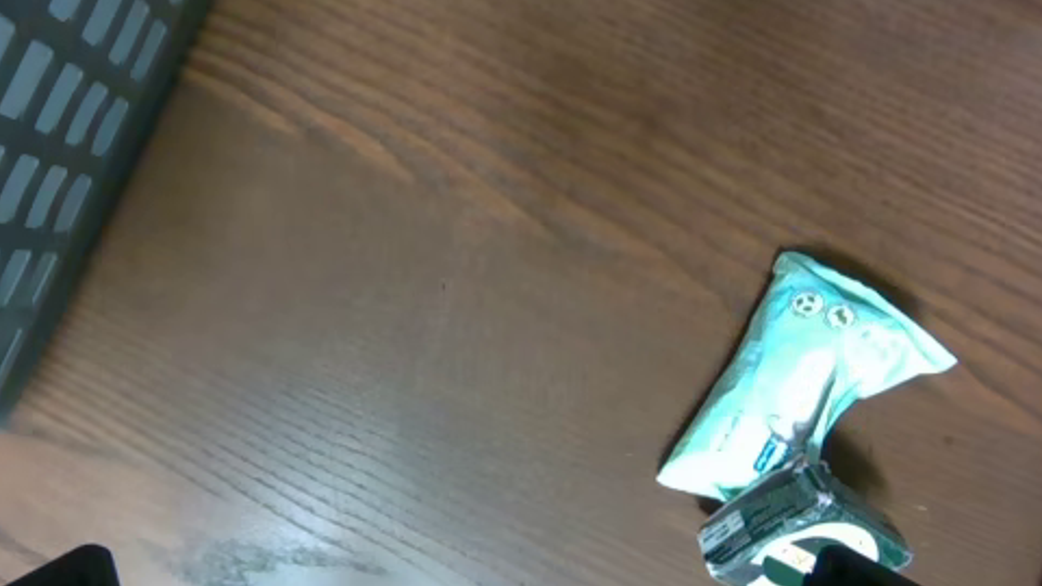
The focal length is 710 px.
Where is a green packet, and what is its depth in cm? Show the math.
Position in the image: (799, 513)
Edges: (724, 580), (867, 503)
Apparent size = sqrt((867 - 724)^2 + (580 - 503)^2) = 162 px
True size ≈ 6.8 cm
Depth = focal length * true size / apparent size = 710 * 6.8 / 162 = 29.8 cm
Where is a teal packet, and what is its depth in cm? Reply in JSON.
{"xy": [832, 348], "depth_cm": 31.0}
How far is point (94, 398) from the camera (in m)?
0.344
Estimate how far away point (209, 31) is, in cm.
33.8
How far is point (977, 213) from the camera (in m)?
0.336
